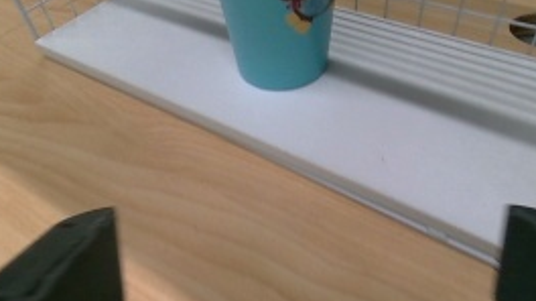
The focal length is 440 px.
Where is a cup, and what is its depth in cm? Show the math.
Pixel: (277, 11)
Endpoints: (226, 20), (331, 20)
Size in pixels = 331 - 226 = 105 px
Actual size: about 6.6 cm
Distance = focal length * actual size / size in pixels = 440 * 6.6 / 105 = 27.7 cm
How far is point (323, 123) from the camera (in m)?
0.279
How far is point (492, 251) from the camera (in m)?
0.212
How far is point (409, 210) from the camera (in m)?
0.226
